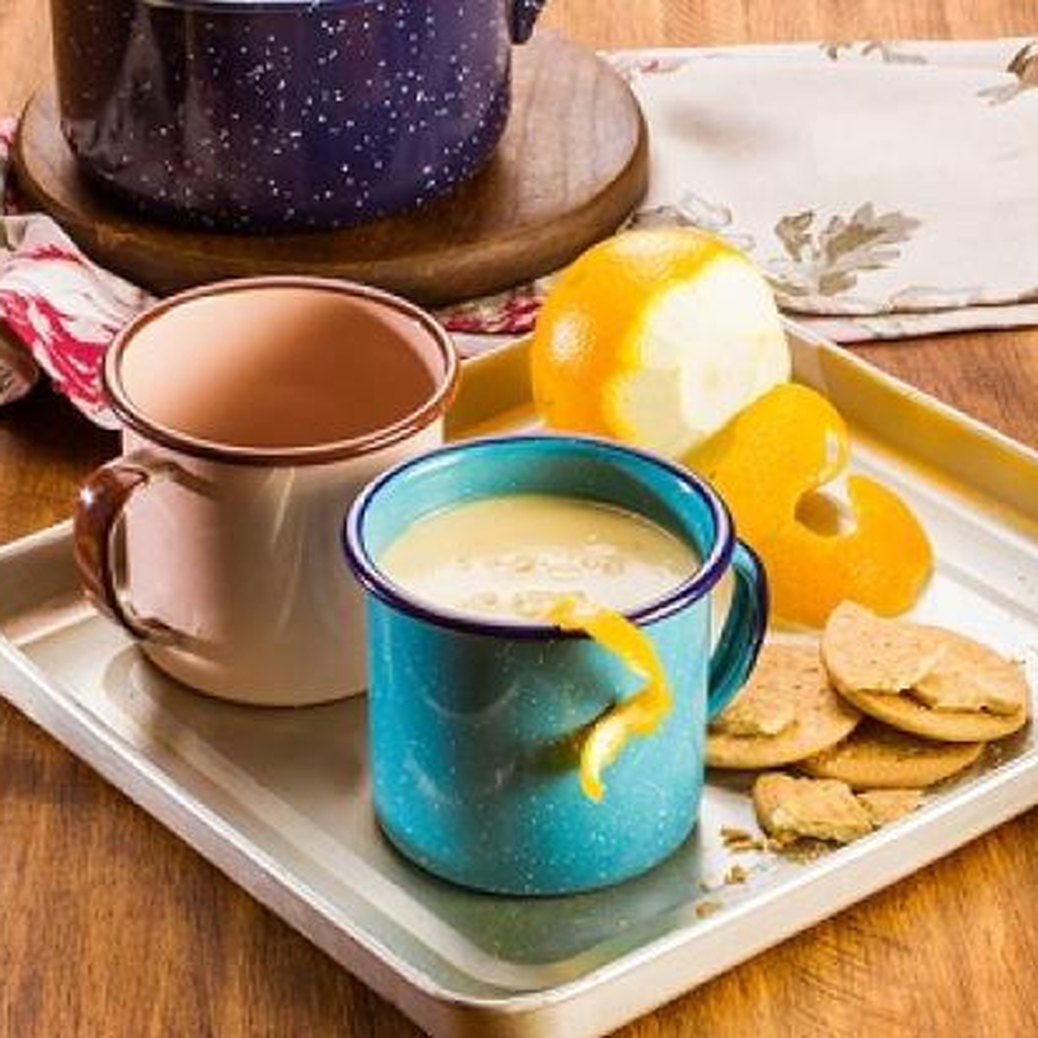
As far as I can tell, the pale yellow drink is 1069 mm from the camera.
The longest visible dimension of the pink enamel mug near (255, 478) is 102 mm.
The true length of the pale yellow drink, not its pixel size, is 73 mm.
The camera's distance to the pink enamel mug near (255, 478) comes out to 1095 mm.
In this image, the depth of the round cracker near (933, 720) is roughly 1096 mm.
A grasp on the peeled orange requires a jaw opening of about 65 mm.
